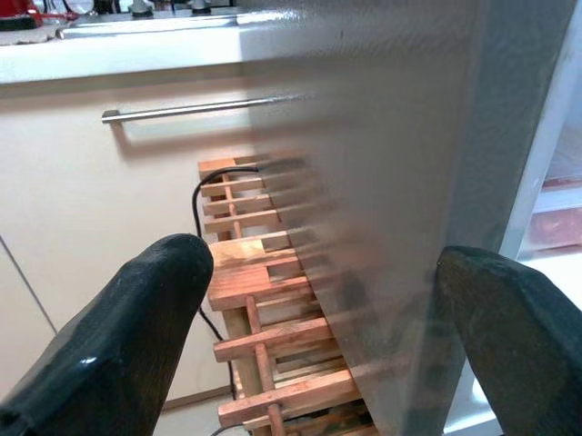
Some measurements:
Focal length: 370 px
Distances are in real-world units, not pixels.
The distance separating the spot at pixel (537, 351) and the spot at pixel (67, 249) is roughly 0.640 metres.
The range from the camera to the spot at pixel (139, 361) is 0.064 metres.
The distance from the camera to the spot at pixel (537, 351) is 0.064 metres.
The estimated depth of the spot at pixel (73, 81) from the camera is 0.452 metres.
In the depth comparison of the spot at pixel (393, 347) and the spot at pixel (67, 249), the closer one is the spot at pixel (393, 347).
